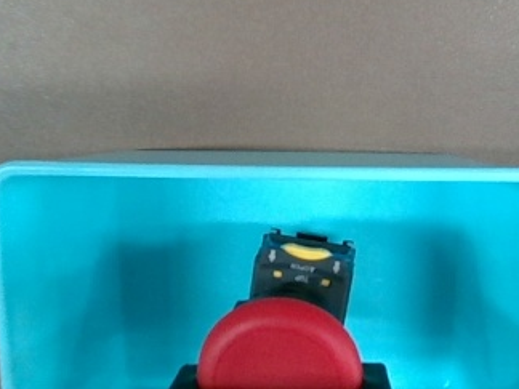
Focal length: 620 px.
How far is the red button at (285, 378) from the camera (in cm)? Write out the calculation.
True span ≈ 3.7 cm
Endpoints: (199, 378), (361, 378)
Span in the image = 361 − 199 = 162 px
Depth = focal length × true span / span in the image = 620 × 3.7 / 162 = 14.2 cm
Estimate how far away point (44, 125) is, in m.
0.221
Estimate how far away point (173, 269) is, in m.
0.229
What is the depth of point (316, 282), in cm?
17.1
